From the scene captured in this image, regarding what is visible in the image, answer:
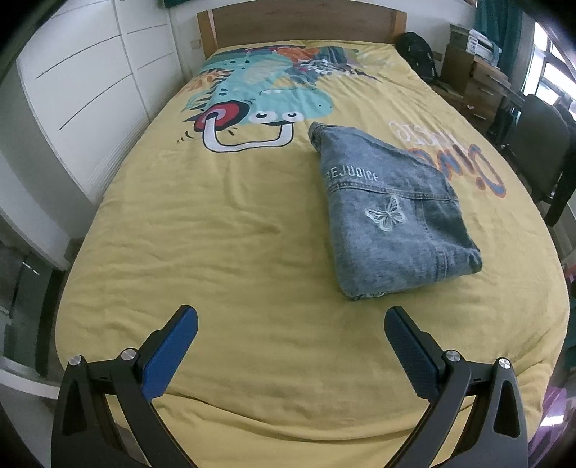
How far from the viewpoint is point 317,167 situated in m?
0.435

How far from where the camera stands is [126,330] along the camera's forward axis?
0.280 metres

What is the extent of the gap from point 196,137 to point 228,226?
366 mm

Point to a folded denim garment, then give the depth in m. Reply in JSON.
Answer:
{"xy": [388, 212], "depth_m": 0.306}

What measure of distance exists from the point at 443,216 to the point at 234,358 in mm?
385

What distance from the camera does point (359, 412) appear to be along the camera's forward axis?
0.219 m

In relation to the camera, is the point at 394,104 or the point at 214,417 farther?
the point at 394,104

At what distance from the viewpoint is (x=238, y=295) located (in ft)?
1.021

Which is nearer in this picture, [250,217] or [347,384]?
[347,384]

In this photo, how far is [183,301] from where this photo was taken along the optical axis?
0.306 m

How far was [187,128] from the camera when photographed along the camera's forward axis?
0.590m

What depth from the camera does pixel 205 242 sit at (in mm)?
357

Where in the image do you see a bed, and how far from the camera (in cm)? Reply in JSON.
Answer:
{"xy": [224, 251], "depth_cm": 34.8}

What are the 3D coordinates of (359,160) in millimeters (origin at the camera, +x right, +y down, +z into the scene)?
(116, -136, 337)

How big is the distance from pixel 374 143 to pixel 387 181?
0.094 metres

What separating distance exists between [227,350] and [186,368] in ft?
0.235

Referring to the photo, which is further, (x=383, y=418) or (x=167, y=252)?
(x=167, y=252)

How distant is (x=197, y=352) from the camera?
26.8 cm

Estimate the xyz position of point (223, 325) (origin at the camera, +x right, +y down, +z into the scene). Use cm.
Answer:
(-9.4, 11.7, 28.8)
